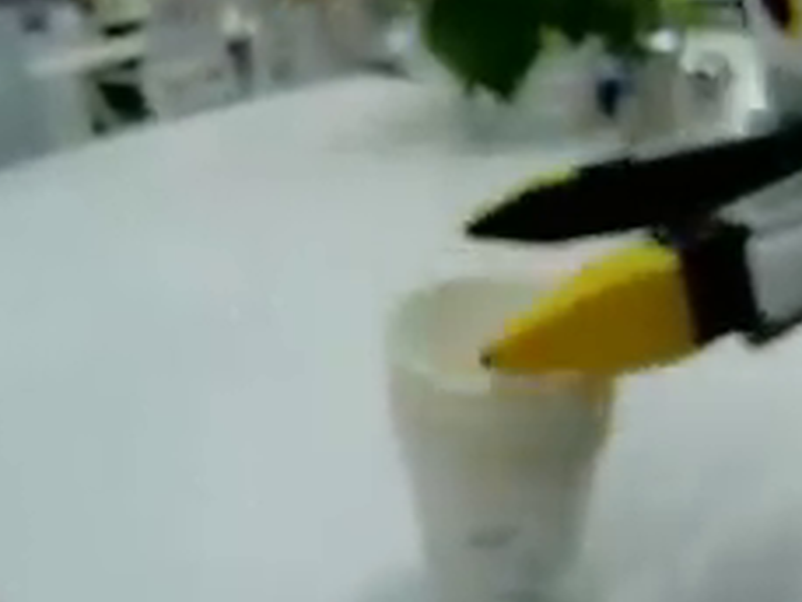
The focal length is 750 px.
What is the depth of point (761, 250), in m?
0.17
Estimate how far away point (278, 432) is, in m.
0.38
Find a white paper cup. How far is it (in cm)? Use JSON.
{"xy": [499, 449], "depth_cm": 21.0}
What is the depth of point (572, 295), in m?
0.18
